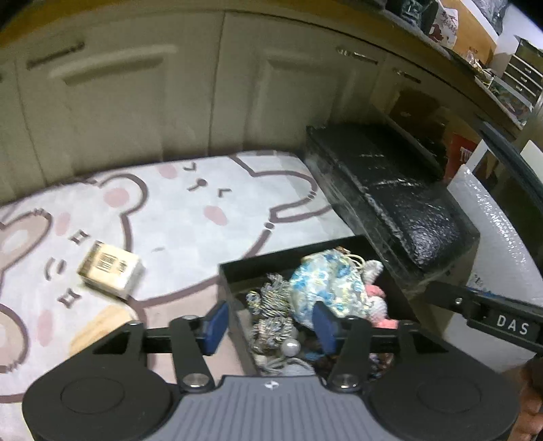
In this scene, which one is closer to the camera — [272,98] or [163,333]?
[163,333]

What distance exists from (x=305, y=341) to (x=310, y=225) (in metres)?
0.210

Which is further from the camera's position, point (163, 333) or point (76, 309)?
point (76, 309)

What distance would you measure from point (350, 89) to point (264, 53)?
0.214m

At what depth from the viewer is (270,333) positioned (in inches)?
10.10

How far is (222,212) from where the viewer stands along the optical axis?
38.9 centimetres

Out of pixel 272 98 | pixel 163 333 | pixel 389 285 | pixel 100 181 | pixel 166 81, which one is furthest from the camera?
pixel 272 98

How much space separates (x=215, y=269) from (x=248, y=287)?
0.178 feet

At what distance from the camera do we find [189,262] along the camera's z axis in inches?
12.71

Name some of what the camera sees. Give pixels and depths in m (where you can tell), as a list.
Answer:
- black open box [257,261]: 0.274 m
- pearl [291,346]: 0.240 m
- small cream carton [110,267]: 0.263 m
- white bubble-wrap sheet [502,237]
- blue floral drawstring pouch [325,285]: 0.255 m
- black plastic-wrapped block [390,189]: 0.391 m

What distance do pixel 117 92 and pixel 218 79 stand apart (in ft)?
0.568

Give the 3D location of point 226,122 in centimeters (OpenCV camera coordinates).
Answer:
(-8.3, -23.8, 43.6)

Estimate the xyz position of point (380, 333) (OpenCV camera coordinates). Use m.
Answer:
(0.043, 0.034, 0.088)

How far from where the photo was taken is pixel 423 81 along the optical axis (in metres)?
0.464

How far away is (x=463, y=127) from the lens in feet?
1.895

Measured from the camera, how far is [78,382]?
4.7 cm

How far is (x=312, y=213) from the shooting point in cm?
43.2

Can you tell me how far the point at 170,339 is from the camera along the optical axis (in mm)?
81
